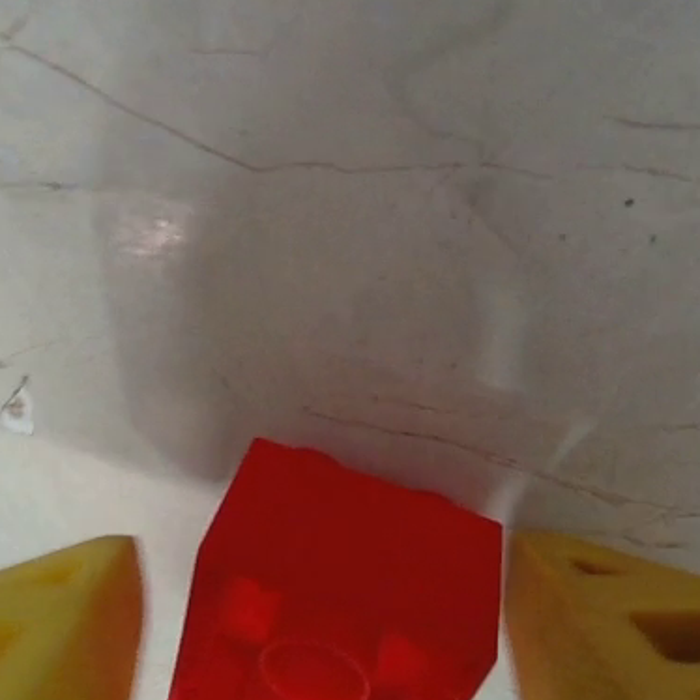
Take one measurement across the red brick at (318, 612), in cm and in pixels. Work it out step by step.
Physical size: about 3.2 cm
Endpoints: (191, 586), (496, 650)
Size in pixels = sqrt((496 - 191)^2 + (650 - 586)^2) = 312 px
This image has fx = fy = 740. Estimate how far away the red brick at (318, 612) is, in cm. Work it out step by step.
Depth = focal length * physical size / size in pixels = 740 * 3.2 / 312 = 7.6 cm
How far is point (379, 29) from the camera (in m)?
0.07
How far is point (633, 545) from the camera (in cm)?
9.0
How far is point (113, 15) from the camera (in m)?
0.07
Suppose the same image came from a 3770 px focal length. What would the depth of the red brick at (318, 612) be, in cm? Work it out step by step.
Depth = focal length * physical size / size in pixels = 3770 * 3.2 / 312 = 38.7 cm
